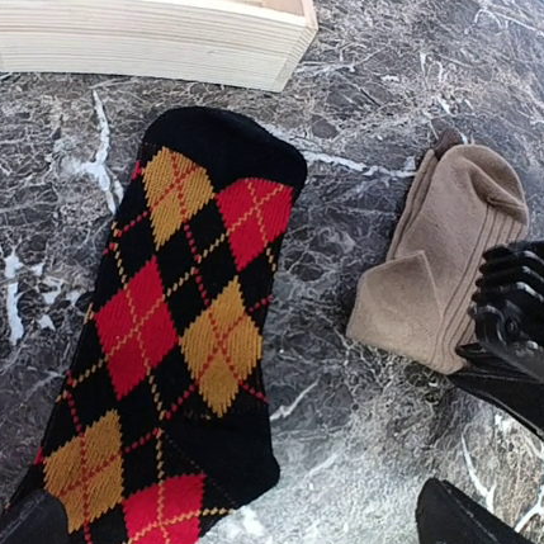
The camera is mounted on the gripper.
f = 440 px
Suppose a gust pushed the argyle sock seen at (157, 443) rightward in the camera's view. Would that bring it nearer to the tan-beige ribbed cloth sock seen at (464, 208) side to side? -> Yes
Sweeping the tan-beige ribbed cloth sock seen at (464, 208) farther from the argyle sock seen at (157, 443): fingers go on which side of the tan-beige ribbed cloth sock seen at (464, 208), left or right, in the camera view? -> Left
